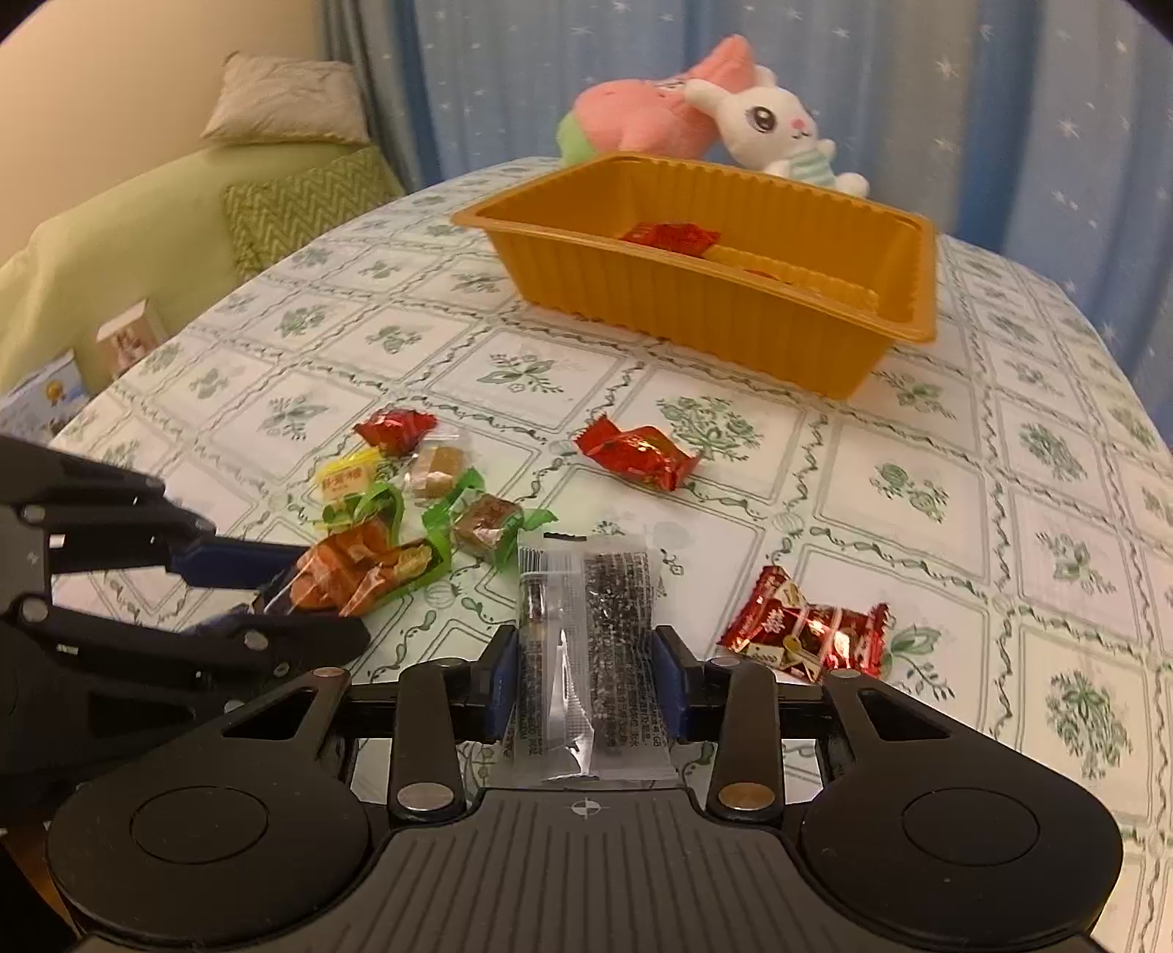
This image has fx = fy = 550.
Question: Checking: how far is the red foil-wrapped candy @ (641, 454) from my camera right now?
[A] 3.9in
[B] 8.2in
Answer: B

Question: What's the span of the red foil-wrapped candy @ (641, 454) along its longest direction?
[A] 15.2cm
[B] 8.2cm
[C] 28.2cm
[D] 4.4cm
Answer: D

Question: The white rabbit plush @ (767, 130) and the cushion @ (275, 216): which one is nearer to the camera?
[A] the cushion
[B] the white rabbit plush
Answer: B

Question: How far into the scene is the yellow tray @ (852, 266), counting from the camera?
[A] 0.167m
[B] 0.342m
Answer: B

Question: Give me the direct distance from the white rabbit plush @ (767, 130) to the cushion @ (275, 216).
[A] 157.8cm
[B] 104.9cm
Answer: B

